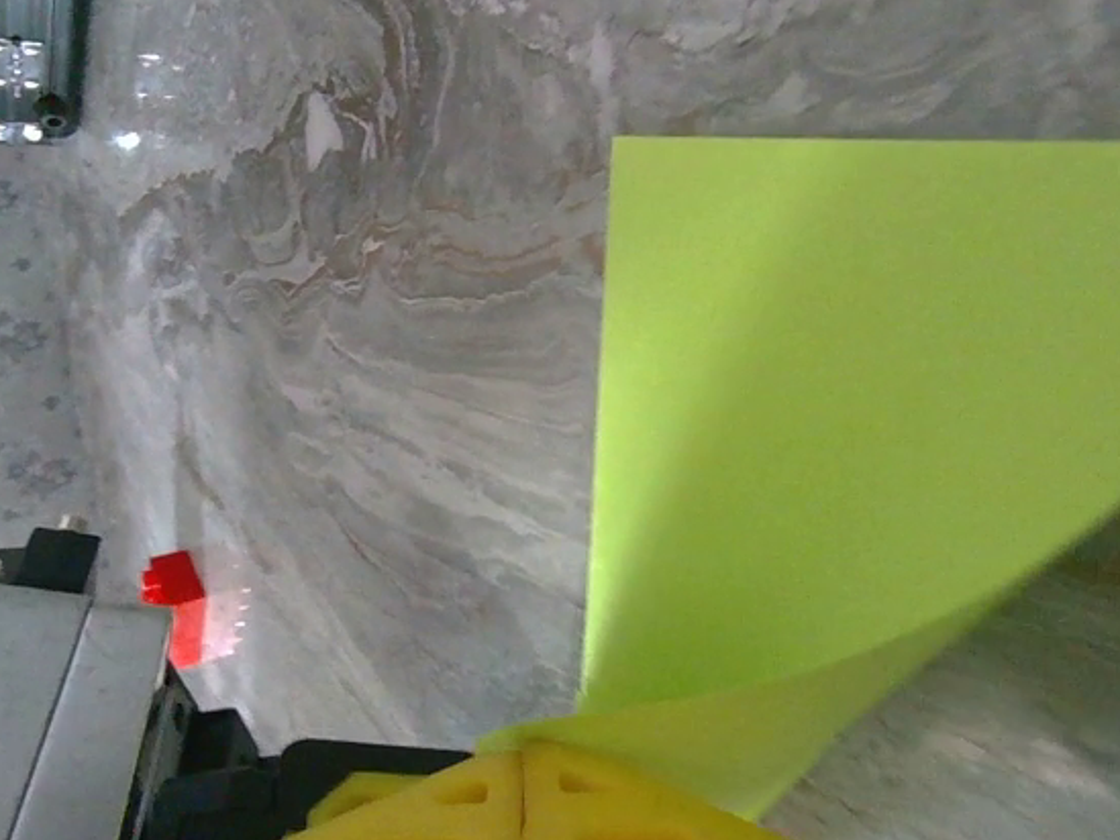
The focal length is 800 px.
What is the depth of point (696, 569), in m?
0.118
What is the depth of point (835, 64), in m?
0.094
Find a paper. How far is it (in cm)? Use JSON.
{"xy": [882, 382], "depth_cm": 9.1}
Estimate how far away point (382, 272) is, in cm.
19.1
